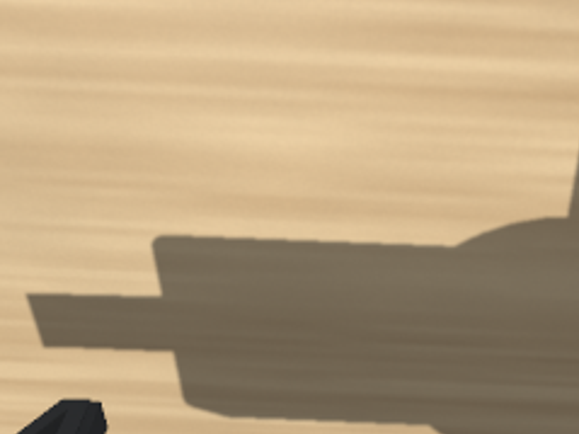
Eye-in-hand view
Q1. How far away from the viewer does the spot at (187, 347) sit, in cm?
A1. It's 16.0cm away.

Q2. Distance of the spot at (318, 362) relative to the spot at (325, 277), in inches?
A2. That's roughly 0.8in.

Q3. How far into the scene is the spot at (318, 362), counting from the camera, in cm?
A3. 15.8cm.

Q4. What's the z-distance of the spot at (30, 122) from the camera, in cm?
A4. Depth: 13.5cm.

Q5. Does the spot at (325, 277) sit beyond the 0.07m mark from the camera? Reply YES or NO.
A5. YES

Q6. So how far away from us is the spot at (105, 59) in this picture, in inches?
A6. Its depth is about 5.0in.

